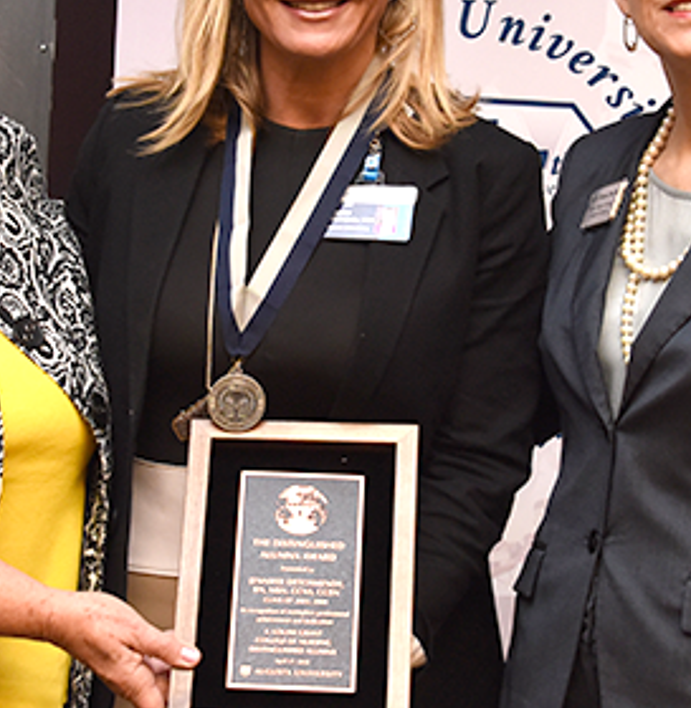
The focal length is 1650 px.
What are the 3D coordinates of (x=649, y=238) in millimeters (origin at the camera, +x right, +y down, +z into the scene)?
(394, -149, 2142)

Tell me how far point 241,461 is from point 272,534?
10 centimetres

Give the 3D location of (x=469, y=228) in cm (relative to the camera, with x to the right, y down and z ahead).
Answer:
(17, -17, 220)

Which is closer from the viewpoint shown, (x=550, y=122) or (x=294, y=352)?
(x=294, y=352)

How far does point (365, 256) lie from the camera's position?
2.17m

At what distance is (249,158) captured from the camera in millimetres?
2224

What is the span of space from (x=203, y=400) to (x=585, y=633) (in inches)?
22.4

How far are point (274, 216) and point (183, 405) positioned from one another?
0.28 meters

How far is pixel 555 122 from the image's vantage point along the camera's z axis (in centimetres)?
310

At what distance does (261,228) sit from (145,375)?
0.81 feet

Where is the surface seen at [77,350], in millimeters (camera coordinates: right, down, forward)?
(-345, -5, 2130)

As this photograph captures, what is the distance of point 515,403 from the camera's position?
2.25 metres

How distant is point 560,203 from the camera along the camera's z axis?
2.32 meters

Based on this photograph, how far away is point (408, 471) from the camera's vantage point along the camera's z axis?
2.08m

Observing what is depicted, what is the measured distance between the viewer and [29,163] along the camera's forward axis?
2263mm

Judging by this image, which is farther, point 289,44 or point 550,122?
point 550,122

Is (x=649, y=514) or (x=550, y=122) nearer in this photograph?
(x=649, y=514)

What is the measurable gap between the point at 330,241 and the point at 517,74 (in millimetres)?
1029

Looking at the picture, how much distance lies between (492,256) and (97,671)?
29.3 inches

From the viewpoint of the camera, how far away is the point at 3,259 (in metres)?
2.10

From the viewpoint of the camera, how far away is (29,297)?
211 cm
